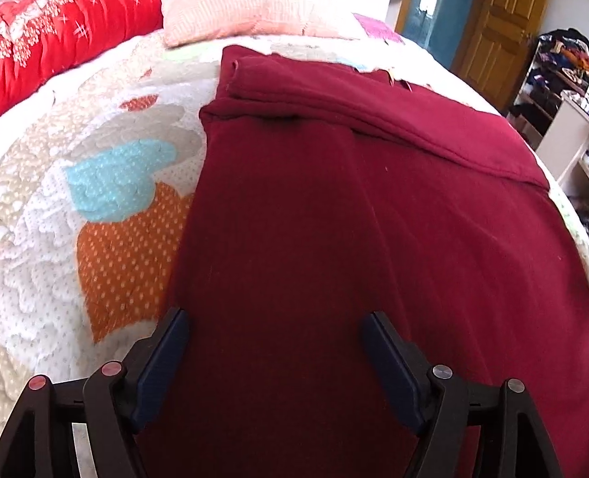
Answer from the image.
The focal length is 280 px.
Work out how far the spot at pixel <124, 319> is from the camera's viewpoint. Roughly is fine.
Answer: 11 centimeters
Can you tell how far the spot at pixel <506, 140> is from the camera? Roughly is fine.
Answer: 25 centimeters
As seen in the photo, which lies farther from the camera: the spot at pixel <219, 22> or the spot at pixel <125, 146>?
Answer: The spot at pixel <219, 22>
